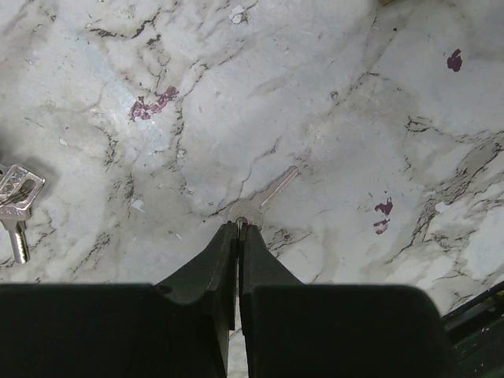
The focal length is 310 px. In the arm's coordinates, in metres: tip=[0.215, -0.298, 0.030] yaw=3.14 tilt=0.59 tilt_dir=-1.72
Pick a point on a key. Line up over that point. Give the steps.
Key: pixel (246, 210)
Spot straight below the gripper: (239, 220)
Offset right in the image ≈ 0.003 m
Offset up in the image ≈ 0.005 m
Image right, in the arm's axes = (cos(yaw), sin(yaw)) = (cos(3.14), sin(3.14)) = (-1.000, 0.002)
Image up, in the arm's axes = (-sin(yaw), cos(yaw)) = (-0.002, -1.000)
Move = offset right × image right + offset up × image up = 0.003 × (-1.000, 0.002) + 0.005 × (-0.002, -1.000) = (-0.003, -0.005) m
New position = tip + move = (0.215, -0.298) + (-0.003, -0.005) = (0.212, -0.303) m
Length of the move = √((-0.003)² + (-0.005)²) = 0.006 m
Already lined up (within 0.02 m)? 0.006 < 0.02, so yes
